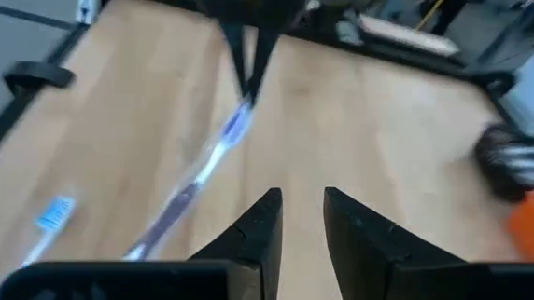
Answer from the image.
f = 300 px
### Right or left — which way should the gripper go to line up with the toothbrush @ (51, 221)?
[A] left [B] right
A

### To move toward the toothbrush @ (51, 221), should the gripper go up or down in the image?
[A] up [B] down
B

